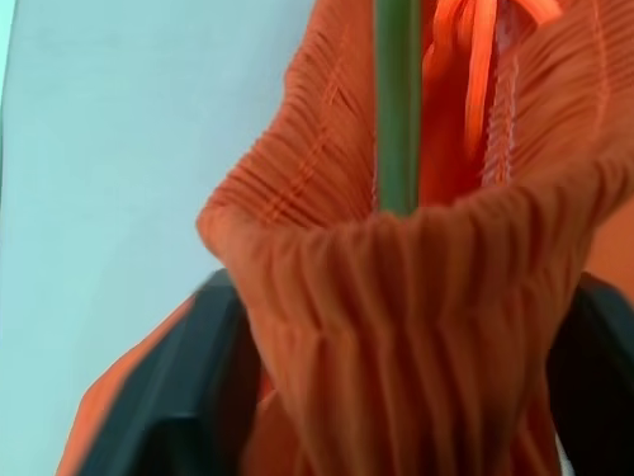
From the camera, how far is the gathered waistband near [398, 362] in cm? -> The gathered waistband near [398, 362] sits 5.7 cm from the camera.
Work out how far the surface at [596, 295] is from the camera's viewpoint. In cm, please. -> In this image, the depth of the surface at [596, 295] is roughly 7.3 cm.
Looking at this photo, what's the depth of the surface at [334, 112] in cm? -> The surface at [334, 112] lies at roughly 9.3 cm from the camera.
